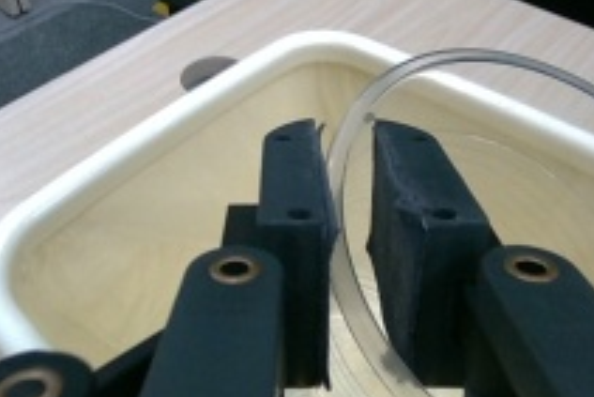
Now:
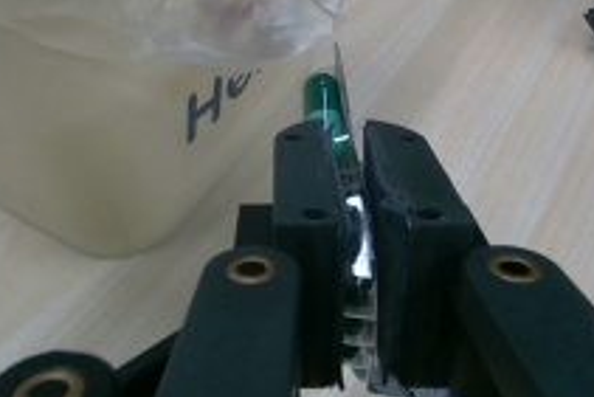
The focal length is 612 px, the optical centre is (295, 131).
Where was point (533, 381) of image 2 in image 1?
on the gripper
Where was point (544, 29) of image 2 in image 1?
out of view
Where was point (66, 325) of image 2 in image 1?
out of view
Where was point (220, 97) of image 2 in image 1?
out of view
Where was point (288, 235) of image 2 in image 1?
on the gripper
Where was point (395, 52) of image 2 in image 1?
out of view
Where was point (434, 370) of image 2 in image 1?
on the gripper
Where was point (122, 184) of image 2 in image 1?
out of view
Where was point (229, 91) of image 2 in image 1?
out of view
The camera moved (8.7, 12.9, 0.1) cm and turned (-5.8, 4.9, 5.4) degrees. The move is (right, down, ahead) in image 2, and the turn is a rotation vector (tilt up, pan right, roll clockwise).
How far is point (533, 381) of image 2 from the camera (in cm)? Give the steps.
Same point in image 1: it moves with the camera, so can't triangulate
Depth ≈ 5.4 cm
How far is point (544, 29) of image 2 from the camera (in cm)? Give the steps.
Same point in image 1: out of view, so can't triangulate
Depth ≈ 30.3 cm
